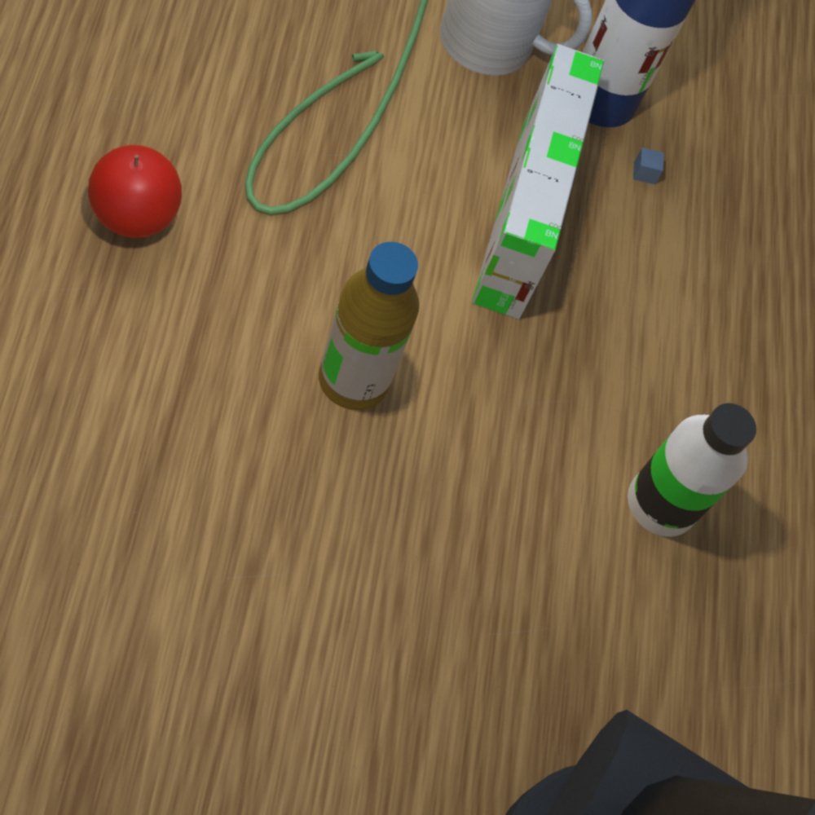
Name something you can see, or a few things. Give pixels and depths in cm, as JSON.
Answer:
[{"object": "bottle", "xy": [371, 328], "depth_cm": 84.2}]

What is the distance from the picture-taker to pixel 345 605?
867mm

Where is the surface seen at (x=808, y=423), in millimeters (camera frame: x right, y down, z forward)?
(296, 12, 1003)

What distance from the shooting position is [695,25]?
1.17 meters

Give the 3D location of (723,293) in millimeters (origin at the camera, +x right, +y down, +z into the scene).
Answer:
(242, -87, 1043)

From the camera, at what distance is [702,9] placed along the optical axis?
1.18 metres

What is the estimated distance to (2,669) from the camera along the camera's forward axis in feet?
2.65

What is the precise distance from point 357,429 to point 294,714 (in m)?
0.20

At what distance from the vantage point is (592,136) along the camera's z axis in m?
1.09

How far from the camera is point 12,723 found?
0.79 m

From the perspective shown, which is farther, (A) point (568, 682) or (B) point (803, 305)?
(B) point (803, 305)

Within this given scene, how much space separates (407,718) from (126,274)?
362mm

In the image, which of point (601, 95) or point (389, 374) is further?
point (601, 95)

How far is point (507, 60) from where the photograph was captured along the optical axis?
1.09 metres

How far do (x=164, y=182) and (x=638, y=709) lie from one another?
1.544ft

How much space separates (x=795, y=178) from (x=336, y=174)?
0.38 metres

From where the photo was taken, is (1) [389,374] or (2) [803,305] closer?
(1) [389,374]

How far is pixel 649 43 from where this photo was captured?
1.01 m
